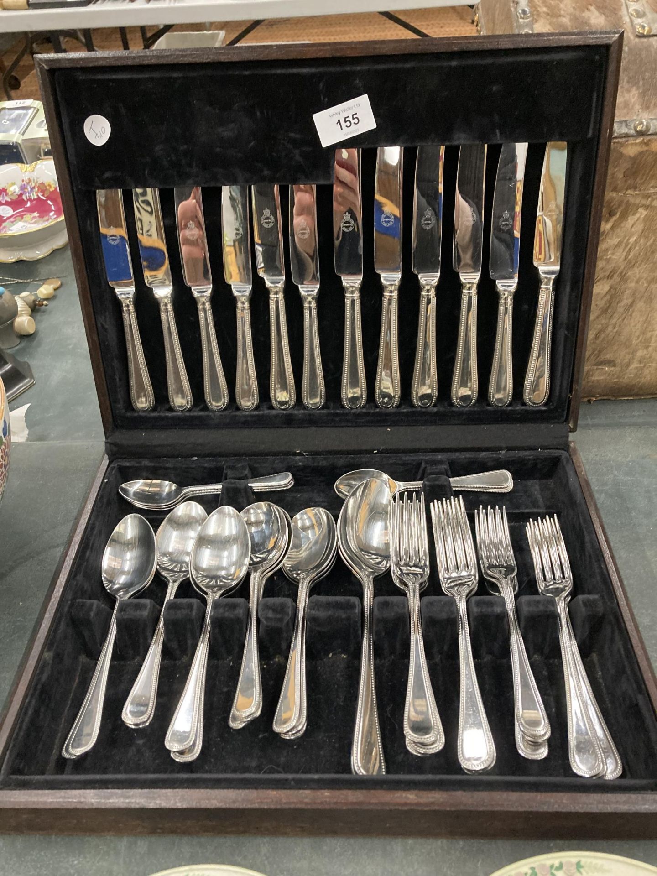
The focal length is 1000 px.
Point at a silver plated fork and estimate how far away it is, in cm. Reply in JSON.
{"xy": [462, 588], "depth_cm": 70.1}
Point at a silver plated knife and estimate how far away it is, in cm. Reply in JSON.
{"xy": [506, 263], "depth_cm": 75.3}
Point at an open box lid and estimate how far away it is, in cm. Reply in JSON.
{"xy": [286, 146], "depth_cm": 70.4}
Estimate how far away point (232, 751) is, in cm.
64.3
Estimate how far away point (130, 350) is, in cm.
78.2
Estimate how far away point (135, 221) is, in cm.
74.9
